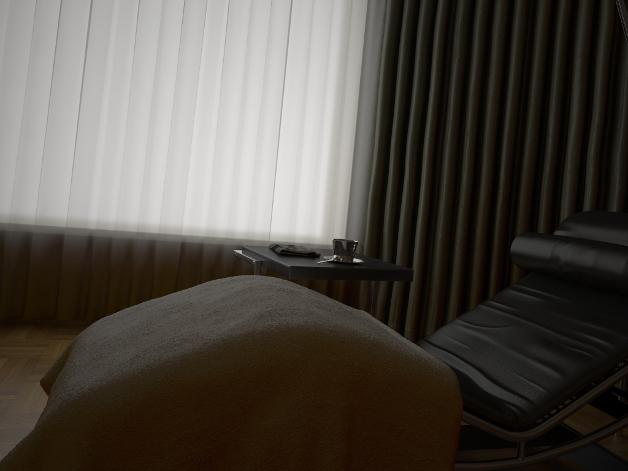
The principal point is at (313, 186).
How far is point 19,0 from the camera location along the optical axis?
2540mm

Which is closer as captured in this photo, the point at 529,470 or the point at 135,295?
the point at 529,470

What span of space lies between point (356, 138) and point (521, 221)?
3.15ft

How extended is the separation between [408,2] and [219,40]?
1020 mm

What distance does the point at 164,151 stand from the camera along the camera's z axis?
275cm

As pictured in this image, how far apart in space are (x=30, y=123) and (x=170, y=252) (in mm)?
897

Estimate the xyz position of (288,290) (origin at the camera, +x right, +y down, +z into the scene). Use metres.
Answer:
(-0.07, 0.27, 1.40)

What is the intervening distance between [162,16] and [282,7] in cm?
63

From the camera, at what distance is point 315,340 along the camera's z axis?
1.05m

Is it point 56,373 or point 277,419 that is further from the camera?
point 56,373

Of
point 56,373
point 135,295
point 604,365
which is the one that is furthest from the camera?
point 135,295

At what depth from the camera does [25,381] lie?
1920 millimetres

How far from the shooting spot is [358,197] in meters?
3.03

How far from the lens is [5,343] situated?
2306mm

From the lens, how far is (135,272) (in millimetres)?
2677

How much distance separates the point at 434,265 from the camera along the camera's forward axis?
2.74m

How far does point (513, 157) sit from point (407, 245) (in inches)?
26.9

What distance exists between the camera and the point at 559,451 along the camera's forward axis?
1229 millimetres

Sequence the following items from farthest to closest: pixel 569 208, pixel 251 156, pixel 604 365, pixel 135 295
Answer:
pixel 251 156, pixel 135 295, pixel 569 208, pixel 604 365

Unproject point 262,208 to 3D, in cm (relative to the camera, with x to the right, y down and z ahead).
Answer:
(-27, 11, 288)

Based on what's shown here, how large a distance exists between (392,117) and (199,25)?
1131 millimetres

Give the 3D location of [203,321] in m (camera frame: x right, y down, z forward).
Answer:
(-0.24, 0.29, 1.17)

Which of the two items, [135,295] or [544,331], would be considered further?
[135,295]
